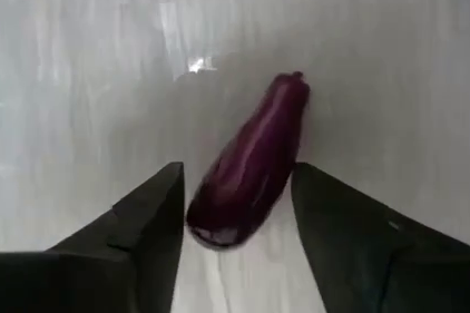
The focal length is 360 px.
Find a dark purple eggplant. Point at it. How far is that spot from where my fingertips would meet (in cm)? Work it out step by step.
Where the fingertips would meet: pixel (238, 181), depth ≈ 11.0 cm
Dark purple eggplant: pixel (252, 165), depth ≈ 9.8 cm
Ahead = object depth − fingertip depth = 9.8 − 11.0 = -1.2 cm
Right of the fingertips ≈ 0.3 cm
Down from the fingertips ≈ -0.6 cm
Straight-line distance = √(ahead² + right² + down²) = √((-1.2)² + 0.3² + (-0.6)²) = 1.4 cm
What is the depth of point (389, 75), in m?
0.116
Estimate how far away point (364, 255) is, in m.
0.065
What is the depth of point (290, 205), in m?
0.120
